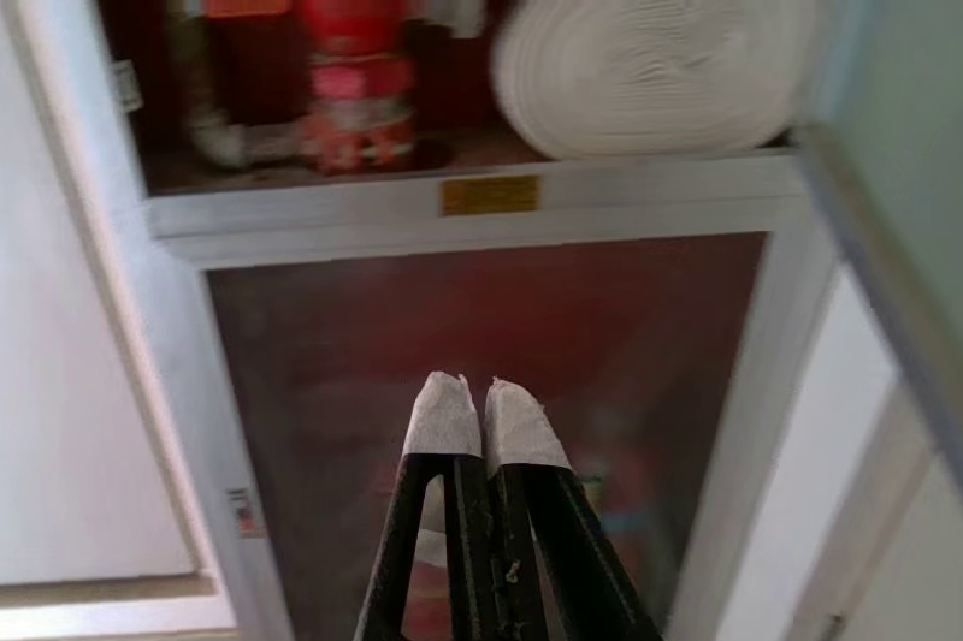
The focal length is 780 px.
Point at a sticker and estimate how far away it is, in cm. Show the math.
Location: (507, 194)
Opposite edges: (440, 197), (539, 193)
Apparent size = sqrt((539 - 440)^2 + (197 - 193)^2) = 99 px
Actual size ≈ 9.0 cm
Depth = focal length * actual size / apparent size = 780 * 9.0 / 99 = 70.9 cm
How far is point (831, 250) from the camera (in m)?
0.727
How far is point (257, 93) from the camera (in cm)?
74.8
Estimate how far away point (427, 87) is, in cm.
74.6
